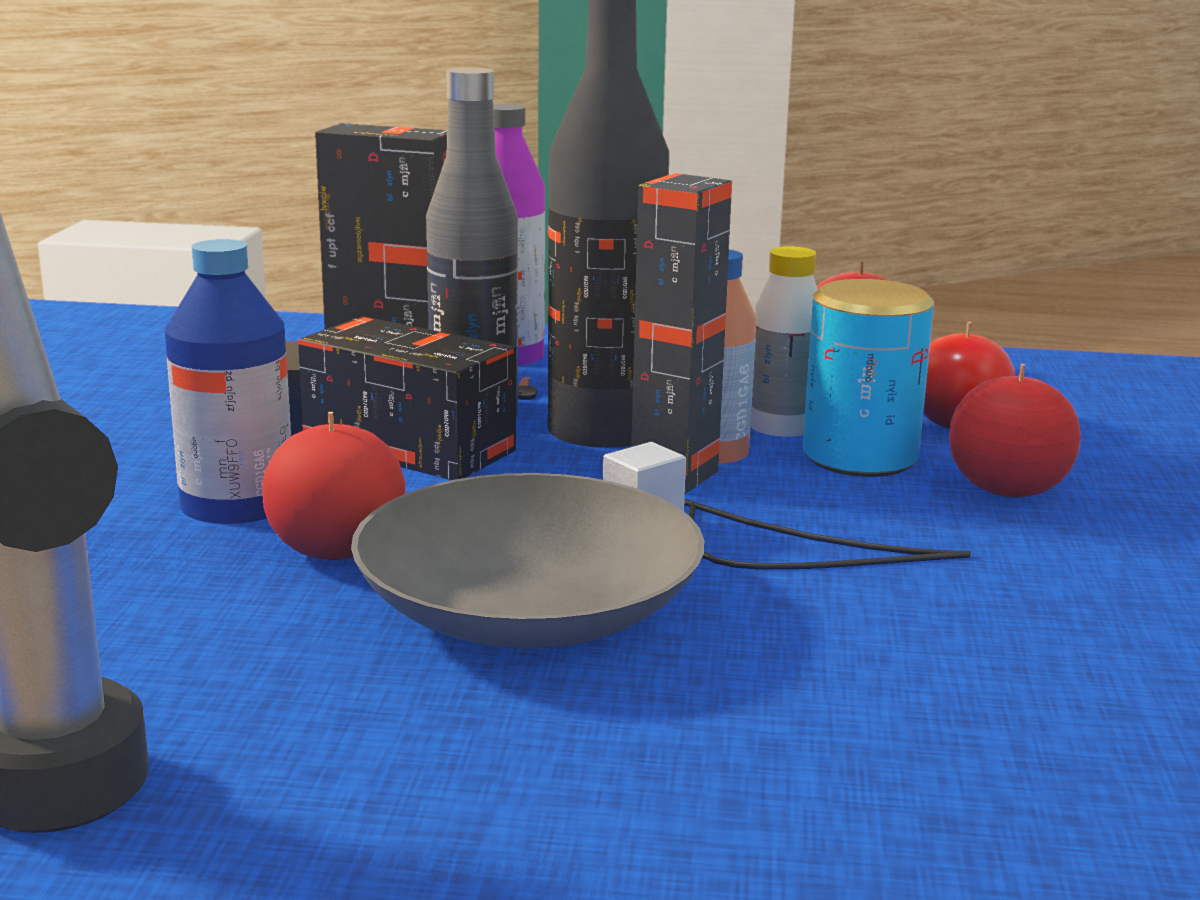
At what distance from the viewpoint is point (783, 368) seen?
100.5 cm

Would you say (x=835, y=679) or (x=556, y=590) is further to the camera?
(x=556, y=590)

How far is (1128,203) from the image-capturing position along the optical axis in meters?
4.458

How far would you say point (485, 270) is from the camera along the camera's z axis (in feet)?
3.244

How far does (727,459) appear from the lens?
97.4cm

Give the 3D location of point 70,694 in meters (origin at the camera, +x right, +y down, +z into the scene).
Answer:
(-0.204, 0.094, 0.590)

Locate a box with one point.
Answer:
[414, 392]

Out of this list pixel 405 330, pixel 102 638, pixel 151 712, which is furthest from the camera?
pixel 405 330

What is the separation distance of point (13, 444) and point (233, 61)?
110.46 inches

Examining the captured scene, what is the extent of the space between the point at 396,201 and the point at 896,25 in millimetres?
3104

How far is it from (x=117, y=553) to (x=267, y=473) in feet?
0.326

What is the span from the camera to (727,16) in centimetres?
274.4

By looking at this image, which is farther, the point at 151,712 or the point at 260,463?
the point at 260,463

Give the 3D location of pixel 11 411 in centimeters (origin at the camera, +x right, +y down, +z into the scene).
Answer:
(-20.8, -1.4, 54.1)

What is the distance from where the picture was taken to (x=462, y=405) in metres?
0.923

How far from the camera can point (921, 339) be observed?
36.68 inches

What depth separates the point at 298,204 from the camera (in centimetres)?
333.1

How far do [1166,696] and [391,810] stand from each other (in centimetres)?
35.9
